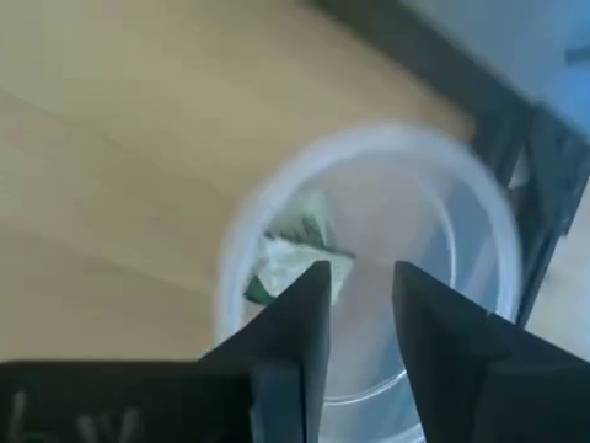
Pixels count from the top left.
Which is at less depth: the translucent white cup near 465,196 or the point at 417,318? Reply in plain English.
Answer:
Comparing the translucent white cup near 465,196 and the point at 417,318, the smaller distance from the camera belongs to the point at 417,318.
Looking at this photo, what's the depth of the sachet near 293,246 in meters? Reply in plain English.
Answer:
Measured from the camera, the sachet near 293,246 is 0.192m away.
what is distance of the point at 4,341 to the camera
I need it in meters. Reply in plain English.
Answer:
Along the camera's viewing axis, the point at 4,341 is 0.165m out.
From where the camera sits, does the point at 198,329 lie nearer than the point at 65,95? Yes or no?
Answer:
no
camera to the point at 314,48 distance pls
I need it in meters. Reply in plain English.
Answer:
As far as I can tell, the point at 314,48 is 0.195m from the camera.
